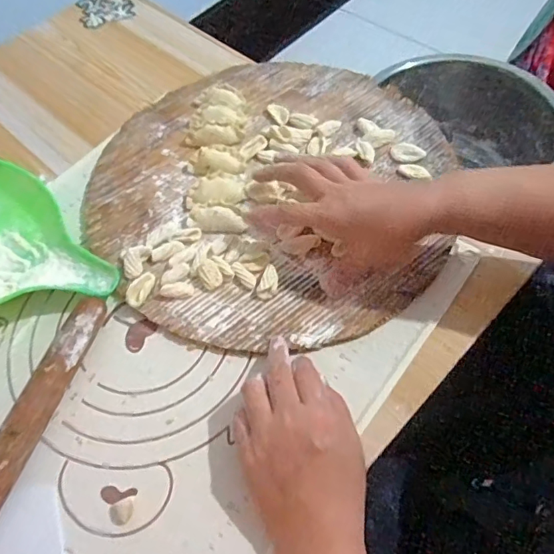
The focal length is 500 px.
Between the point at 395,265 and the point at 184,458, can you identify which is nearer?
the point at 184,458

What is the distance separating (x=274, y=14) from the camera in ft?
5.627

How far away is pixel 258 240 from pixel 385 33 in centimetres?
136.1

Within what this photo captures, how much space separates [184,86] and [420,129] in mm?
273

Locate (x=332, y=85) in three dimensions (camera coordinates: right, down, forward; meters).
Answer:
(0.063, -0.216, 0.570)

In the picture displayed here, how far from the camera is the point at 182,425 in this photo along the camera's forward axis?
39.4 cm

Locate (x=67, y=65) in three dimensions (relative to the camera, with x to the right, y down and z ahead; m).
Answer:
(-0.268, -0.270, 0.643)

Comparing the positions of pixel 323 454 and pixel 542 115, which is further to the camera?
pixel 542 115

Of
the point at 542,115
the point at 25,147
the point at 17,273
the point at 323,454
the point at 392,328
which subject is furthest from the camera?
the point at 542,115

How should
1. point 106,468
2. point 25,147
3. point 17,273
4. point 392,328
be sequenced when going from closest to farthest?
point 106,468 → point 392,328 → point 17,273 → point 25,147

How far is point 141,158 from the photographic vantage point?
1.745 feet

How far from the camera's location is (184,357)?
42.3cm

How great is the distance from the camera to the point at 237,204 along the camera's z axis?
482mm

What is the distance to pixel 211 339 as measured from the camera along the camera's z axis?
420 millimetres

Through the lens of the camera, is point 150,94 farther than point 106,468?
Yes

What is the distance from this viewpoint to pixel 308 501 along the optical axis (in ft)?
1.052

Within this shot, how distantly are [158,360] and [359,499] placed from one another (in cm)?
19.6

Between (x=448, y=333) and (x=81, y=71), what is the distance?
53.9cm

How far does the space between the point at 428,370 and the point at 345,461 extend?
118 millimetres

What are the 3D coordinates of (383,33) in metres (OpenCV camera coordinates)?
(0.329, -0.750, 1.554)

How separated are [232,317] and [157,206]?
14.6 centimetres

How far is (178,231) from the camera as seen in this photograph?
0.469 metres

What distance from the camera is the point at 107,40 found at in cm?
66.6
